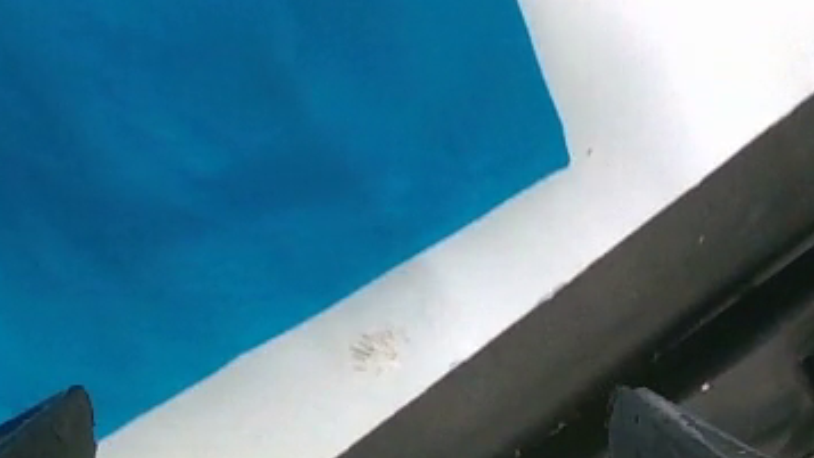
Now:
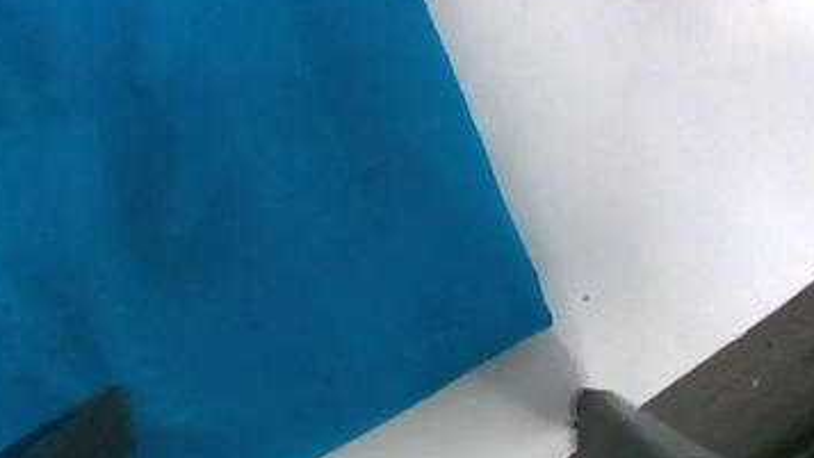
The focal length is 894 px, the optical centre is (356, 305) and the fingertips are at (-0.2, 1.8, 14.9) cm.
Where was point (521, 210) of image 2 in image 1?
[547, 61]
